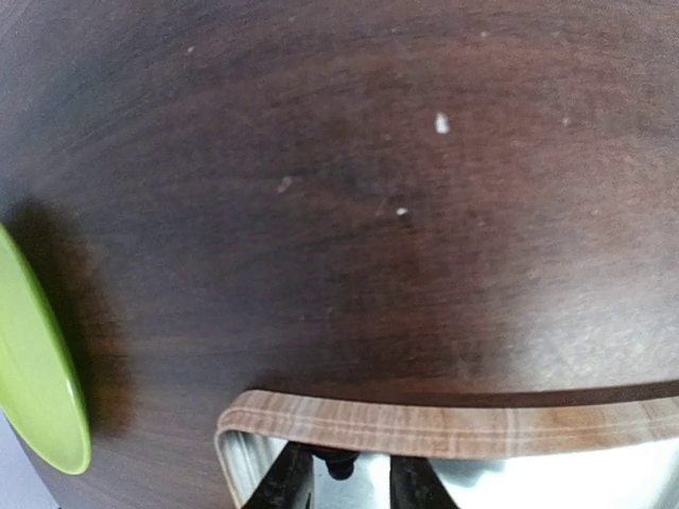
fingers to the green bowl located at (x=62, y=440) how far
About 172 millimetres.
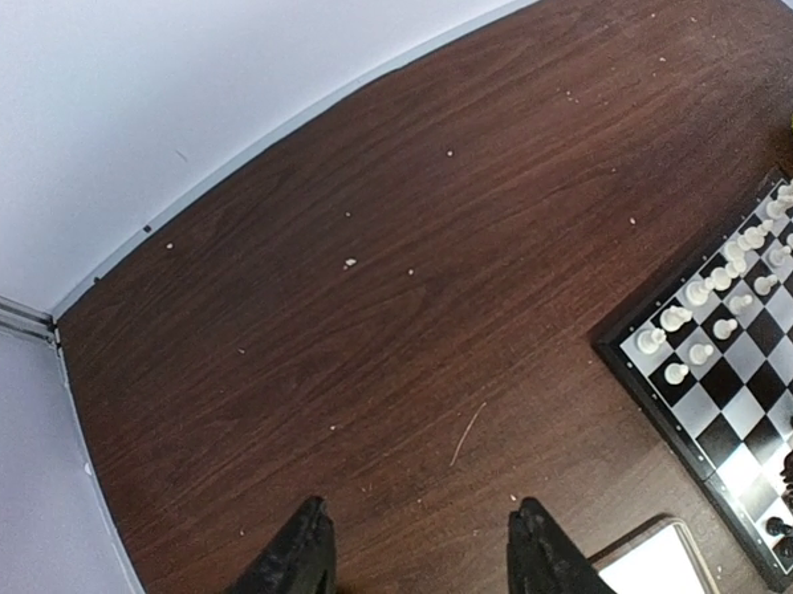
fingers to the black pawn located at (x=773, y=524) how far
About 343 millimetres.
